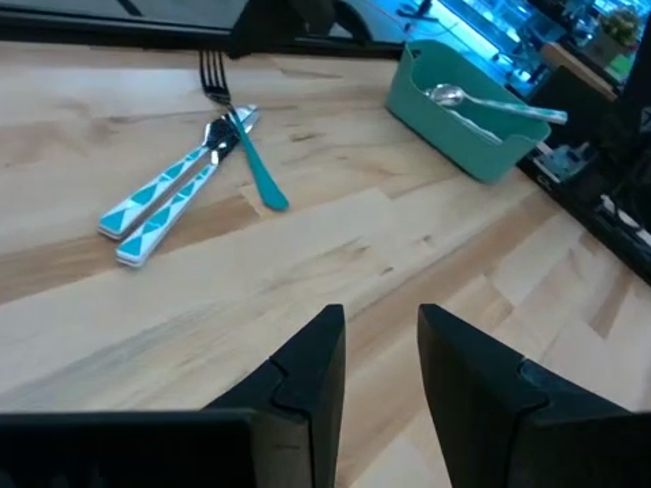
If this photo were mirrored horizontally, on which side of the gripper would the fork at 212,75 appear, left or right? right
After mirroring the image left-to-right, which would appear higher, the fork at 212,75 or the light-blue handle at 273,197? the fork
Reading the photo row by row from the top, which of the fork at 212,75 or the light-blue handle at 273,197 would you reach first? the fork
